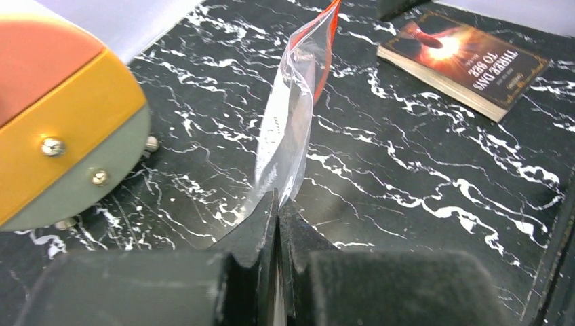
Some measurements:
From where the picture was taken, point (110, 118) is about 34cm away.
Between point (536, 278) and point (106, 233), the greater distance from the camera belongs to point (106, 233).
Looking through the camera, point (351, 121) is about 43cm away.
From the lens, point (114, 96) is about 33cm away.
